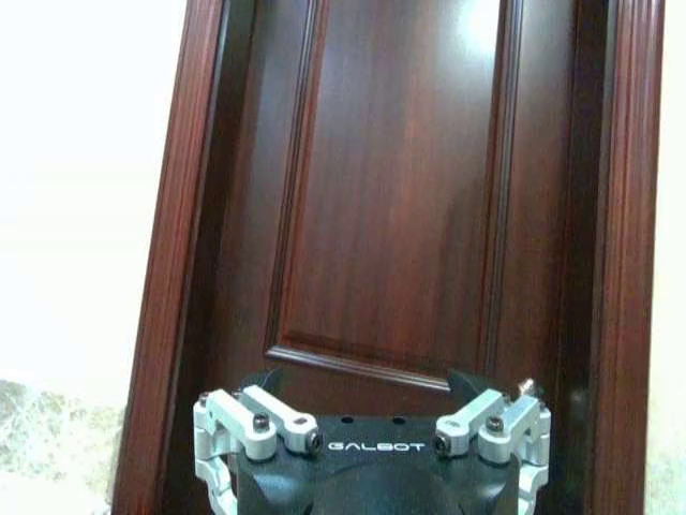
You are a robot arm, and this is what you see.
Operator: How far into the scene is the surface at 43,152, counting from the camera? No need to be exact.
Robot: 66 centimeters
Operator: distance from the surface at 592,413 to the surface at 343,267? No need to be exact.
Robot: 46 centimeters
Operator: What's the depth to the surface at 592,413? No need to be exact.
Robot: 55 centimeters
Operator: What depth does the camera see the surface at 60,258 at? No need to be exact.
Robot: 63 centimeters
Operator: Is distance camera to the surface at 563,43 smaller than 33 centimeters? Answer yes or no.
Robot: no
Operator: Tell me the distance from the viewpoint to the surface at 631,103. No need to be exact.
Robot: 57 centimeters
